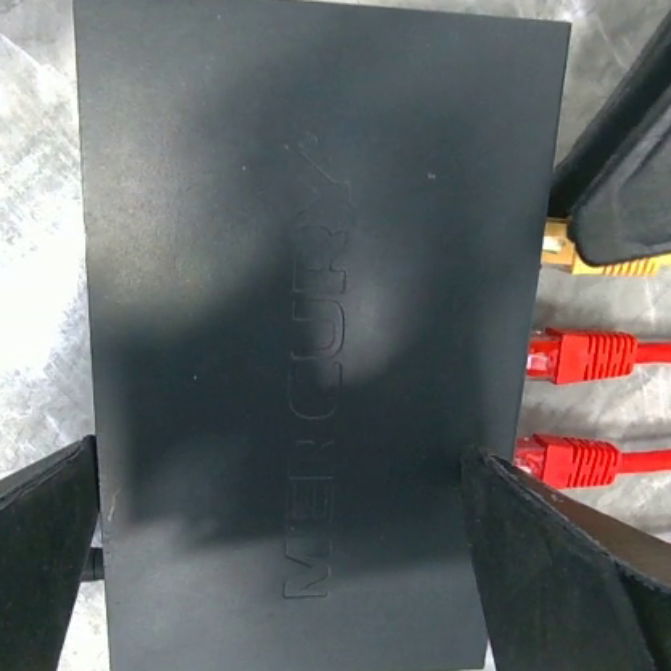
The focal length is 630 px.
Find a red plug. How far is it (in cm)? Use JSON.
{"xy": [560, 356], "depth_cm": 15.5}
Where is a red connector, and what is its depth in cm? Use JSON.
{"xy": [560, 461], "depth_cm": 16.5}
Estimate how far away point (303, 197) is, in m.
0.131
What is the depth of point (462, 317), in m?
0.142
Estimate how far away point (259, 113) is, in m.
0.126
